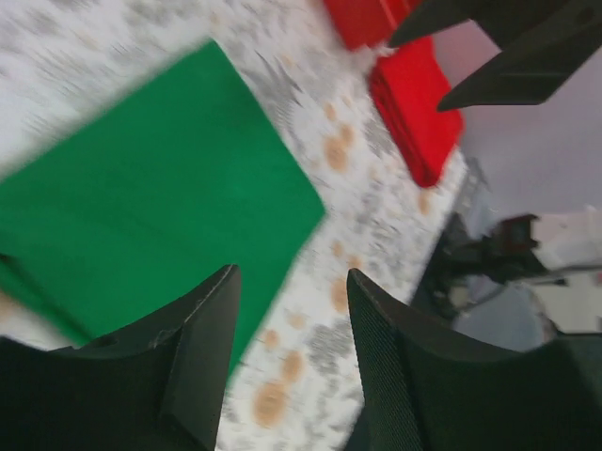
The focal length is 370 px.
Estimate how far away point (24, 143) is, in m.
0.23
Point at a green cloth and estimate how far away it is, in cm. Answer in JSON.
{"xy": [182, 185], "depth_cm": 28.8}
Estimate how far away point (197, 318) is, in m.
0.09
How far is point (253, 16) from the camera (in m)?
0.39
